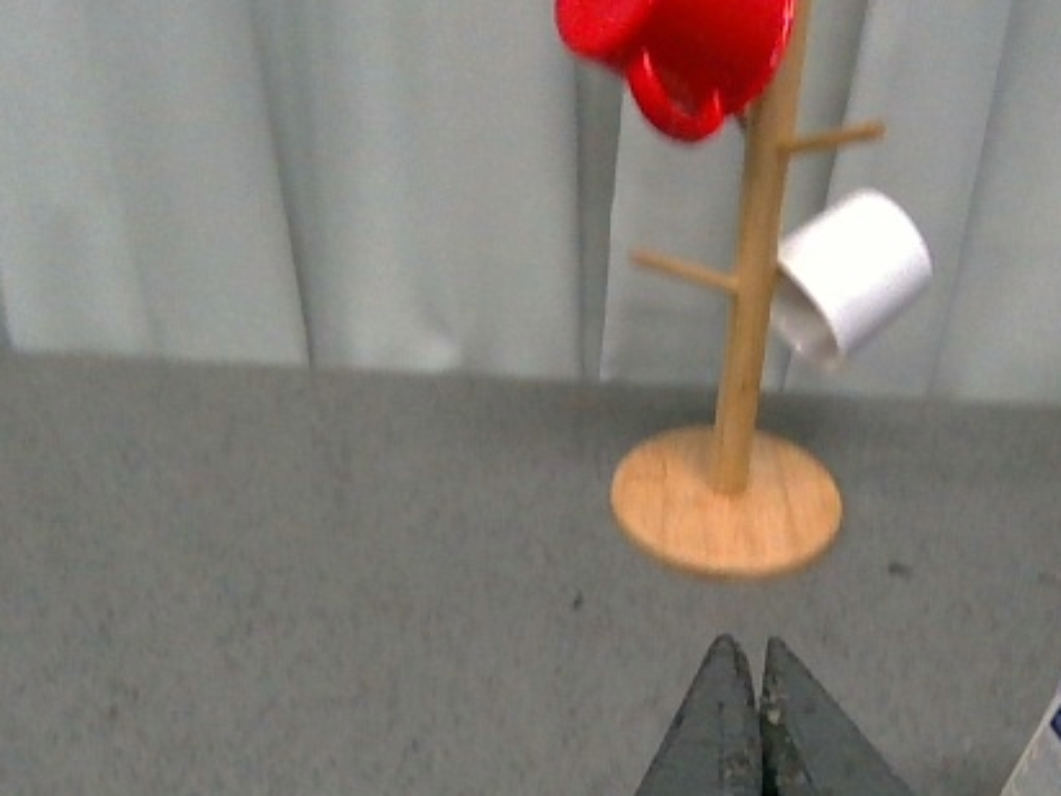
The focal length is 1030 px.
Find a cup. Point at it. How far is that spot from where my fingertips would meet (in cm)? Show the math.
Where the fingertips would meet: pixel (744, 674), depth ≈ 10.2 cm
Cup: pixel (856, 264), depth ≈ 49.8 cm
Forward = object depth - fingertip depth = 49.8 - 10.2 = 39.6 cm
Right of the fingertips ≈ 9.4 cm
Down from the fingertips ≈ -12.7 cm
Total distance = √(forward² + right² + down²) = √(39.6² + 9.4² + (-12.7)²) = 42.6 cm
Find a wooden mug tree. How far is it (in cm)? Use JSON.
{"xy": [735, 503], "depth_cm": 57.2}
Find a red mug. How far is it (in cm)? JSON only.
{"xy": [683, 6], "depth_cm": 37.5}
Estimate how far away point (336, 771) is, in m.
0.423
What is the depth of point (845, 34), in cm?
57.4
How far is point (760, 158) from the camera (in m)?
0.461
